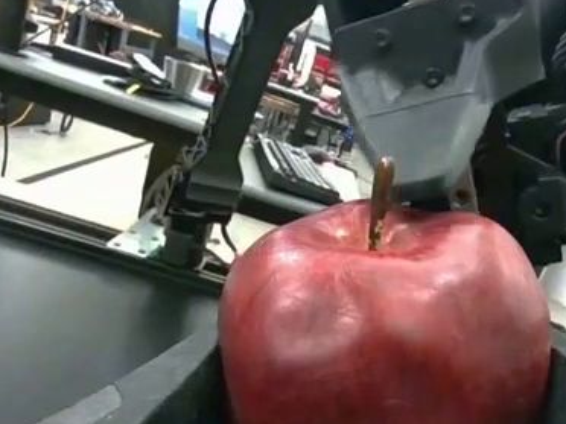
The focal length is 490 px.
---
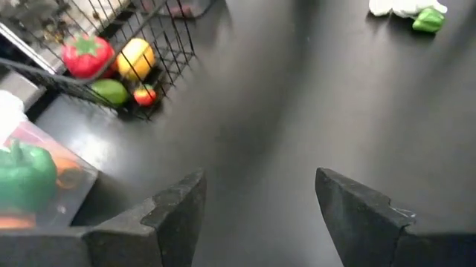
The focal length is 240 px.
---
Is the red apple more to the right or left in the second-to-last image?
right
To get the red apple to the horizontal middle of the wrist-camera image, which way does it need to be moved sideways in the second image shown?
right
